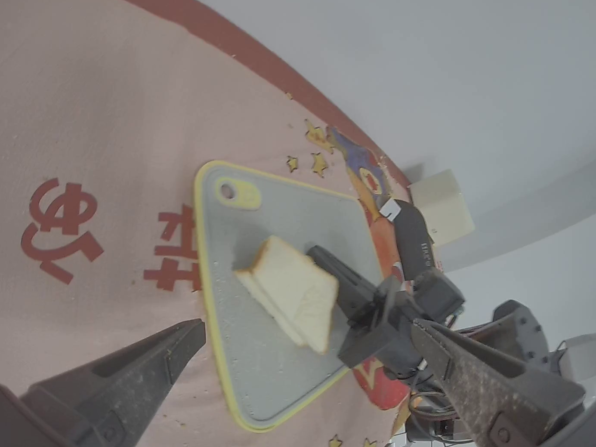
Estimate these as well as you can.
To grasp the bread located at [290, 297], the gripper must open about 51 millimetres.
From the viewpoint of this photo, the bread located at [290, 297] is 150 millimetres away.
